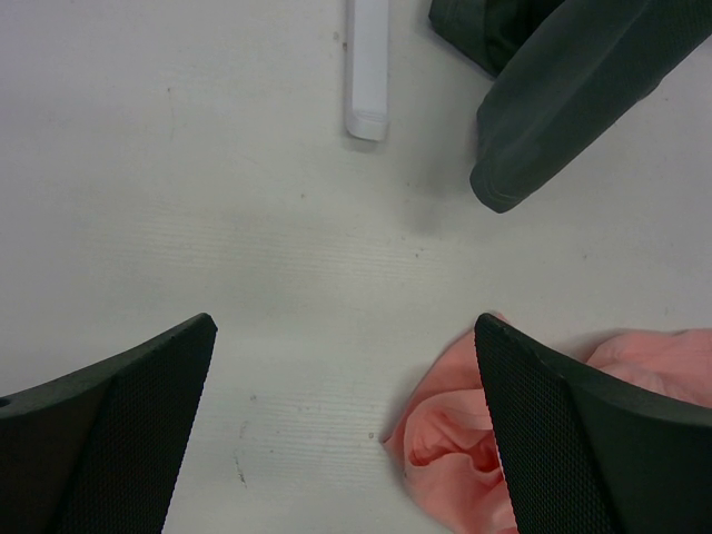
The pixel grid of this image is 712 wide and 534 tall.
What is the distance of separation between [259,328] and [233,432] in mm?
75

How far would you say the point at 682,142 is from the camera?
1.426ft

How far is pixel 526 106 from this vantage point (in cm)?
25.5

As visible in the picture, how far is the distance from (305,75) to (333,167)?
0.08m

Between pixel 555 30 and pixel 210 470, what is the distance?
0.35 metres

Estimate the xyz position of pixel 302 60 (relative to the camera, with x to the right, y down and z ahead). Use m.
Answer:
(-0.049, -0.168, 0.345)

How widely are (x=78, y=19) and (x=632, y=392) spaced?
398mm

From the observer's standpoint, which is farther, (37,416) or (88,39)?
(88,39)

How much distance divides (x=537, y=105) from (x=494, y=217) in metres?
0.14

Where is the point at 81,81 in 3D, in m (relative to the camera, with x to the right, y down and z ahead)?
(-0.200, -0.134, 0.305)

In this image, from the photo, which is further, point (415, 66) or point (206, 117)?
point (415, 66)

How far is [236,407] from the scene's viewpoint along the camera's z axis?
310 mm

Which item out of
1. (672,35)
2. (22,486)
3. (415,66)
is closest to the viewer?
(22,486)

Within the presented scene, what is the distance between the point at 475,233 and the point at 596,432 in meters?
0.30

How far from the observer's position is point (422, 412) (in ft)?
1.06

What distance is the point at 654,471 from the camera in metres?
0.06

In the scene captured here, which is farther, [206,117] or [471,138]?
[471,138]

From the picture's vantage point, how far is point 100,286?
0.971 ft

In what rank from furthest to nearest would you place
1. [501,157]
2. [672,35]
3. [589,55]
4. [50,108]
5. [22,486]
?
[50,108]
[501,157]
[589,55]
[672,35]
[22,486]

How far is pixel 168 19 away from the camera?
0.32 meters

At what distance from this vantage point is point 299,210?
33.4cm

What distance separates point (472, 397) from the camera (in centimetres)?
31.5

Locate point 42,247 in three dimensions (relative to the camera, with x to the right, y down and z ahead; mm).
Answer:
(-216, -15, 290)
